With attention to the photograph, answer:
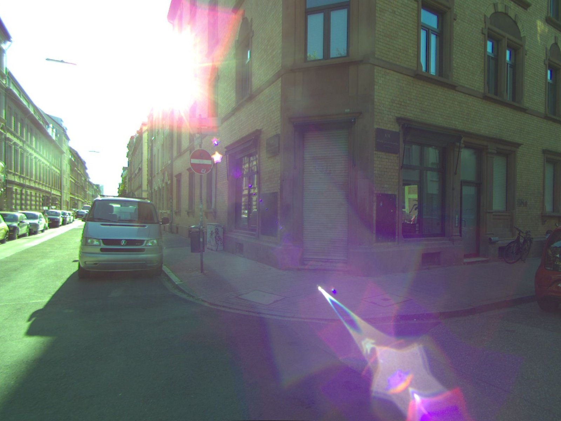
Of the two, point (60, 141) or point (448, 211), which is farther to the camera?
point (60, 141)

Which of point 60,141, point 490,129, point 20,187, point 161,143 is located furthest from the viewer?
point 60,141

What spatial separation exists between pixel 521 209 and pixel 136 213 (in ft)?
40.7

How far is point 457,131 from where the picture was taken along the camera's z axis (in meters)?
9.49

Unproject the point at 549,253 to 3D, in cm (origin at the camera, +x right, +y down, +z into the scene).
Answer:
(439, 68, 573)

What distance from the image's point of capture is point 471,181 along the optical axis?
35.1 ft

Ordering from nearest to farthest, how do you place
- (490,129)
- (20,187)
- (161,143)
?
1. (490,129)
2. (161,143)
3. (20,187)

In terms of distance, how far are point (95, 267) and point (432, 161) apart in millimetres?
9536

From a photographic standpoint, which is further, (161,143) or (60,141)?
(60,141)

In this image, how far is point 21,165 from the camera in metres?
34.2

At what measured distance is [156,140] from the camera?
30.9 metres

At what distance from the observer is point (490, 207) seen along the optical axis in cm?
1105

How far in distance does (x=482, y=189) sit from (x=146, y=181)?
35.2 metres

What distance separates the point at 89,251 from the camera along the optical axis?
717 centimetres

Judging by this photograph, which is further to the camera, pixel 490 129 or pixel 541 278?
pixel 490 129

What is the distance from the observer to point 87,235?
24.4 feet

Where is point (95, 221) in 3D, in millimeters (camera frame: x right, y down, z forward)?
(-4091, 244, 7539)

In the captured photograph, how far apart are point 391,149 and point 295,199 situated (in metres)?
2.56

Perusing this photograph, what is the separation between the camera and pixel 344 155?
8.20 metres

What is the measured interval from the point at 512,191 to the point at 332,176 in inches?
282

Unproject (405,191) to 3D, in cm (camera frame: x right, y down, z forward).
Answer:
(992, -146, 2784)

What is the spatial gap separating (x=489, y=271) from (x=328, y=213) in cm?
408

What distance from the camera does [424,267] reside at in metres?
8.55
